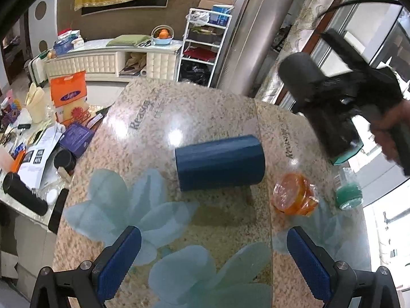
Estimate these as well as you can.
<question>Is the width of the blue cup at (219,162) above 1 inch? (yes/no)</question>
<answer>Yes.</answer>
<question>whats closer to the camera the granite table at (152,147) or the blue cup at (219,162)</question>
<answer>The blue cup.</answer>
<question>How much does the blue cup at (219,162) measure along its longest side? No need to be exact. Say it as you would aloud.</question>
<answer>Five inches.</answer>
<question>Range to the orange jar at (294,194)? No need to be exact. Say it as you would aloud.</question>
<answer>Nine inches.</answer>
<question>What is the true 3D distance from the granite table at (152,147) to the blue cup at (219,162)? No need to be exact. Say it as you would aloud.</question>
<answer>Five inches.</answer>
